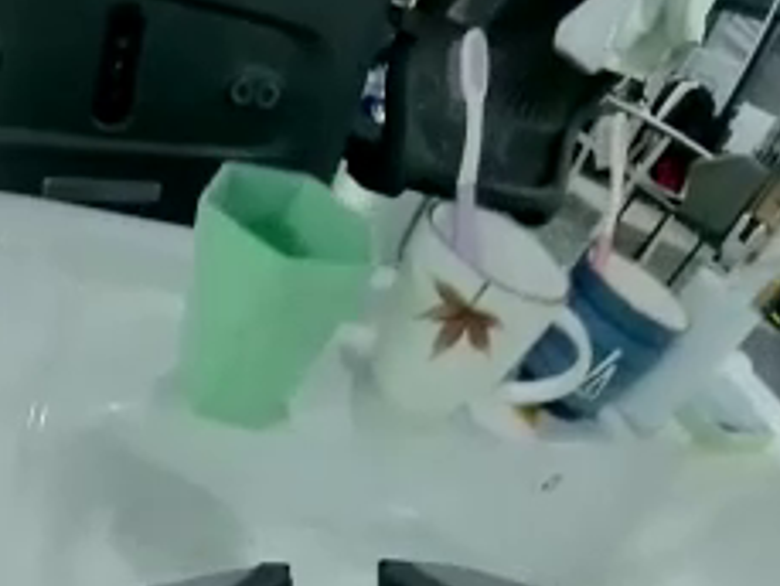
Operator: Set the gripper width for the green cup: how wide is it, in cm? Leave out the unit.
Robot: 6.1
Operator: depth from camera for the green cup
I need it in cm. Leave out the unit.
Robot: 16.7
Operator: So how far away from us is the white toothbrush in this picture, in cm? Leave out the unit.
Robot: 24.1
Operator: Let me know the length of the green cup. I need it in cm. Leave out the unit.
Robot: 10.6
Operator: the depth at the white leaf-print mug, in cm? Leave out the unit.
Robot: 21.3
